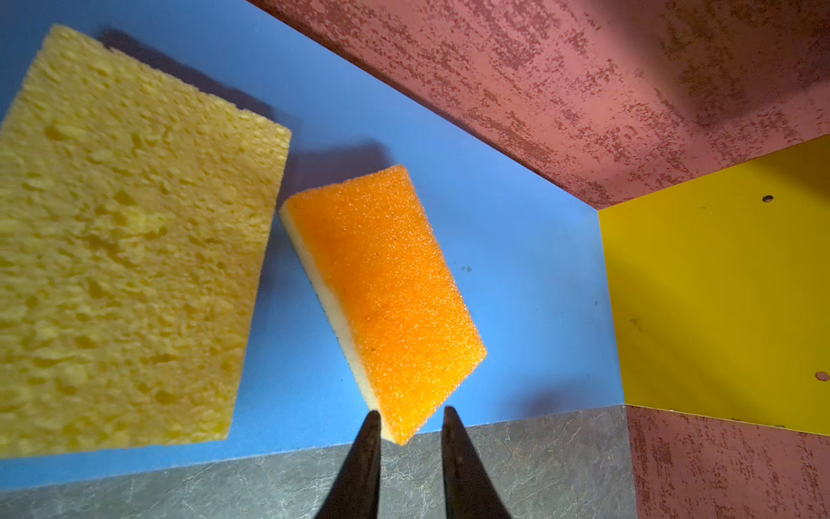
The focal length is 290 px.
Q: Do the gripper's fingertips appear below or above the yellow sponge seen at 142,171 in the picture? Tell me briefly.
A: The gripper's fingertips appear below the yellow sponge seen at 142,171 in the picture.
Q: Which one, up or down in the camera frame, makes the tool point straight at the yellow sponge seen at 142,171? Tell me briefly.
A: Up, as the camera sees it.
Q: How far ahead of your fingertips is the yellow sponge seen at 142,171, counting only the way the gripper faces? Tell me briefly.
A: 1.6 inches more.
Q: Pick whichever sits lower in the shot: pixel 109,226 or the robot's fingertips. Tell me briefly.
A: The robot's fingertips are lower in the shot.
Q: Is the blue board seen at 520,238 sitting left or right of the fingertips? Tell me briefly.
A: My answer: right.
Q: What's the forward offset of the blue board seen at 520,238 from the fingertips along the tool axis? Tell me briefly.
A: Estimated 6.5 inches.
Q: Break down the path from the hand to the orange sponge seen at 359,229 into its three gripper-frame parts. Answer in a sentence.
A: It needs 1.0 inches to the left, 1.4 inches up and 2.8 inches forward.
